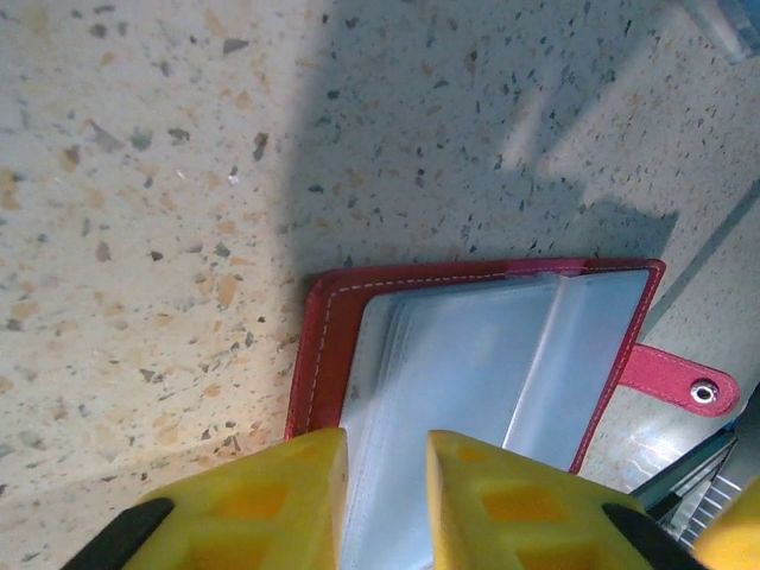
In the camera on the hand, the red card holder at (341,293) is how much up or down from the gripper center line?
up 3.3cm
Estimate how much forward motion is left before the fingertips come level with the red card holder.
0.7cm
